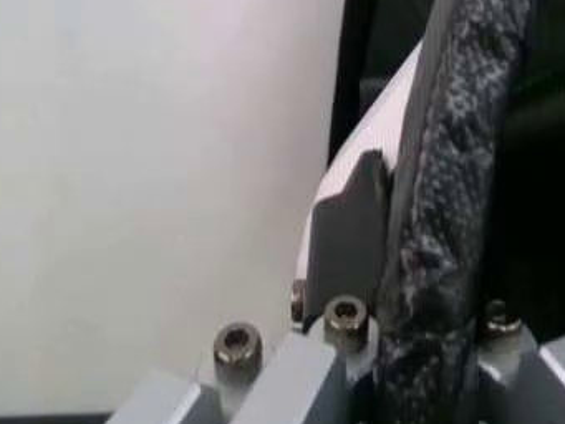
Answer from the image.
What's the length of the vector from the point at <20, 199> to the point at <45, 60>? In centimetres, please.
8.2 centimetres.
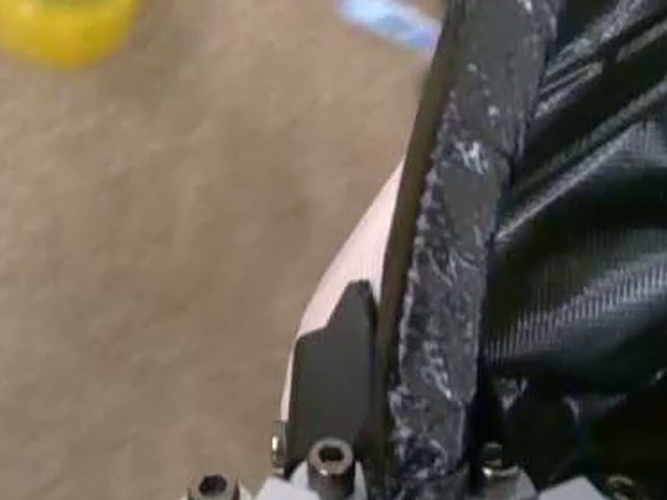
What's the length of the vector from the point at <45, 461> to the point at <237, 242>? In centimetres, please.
16.8 centimetres.
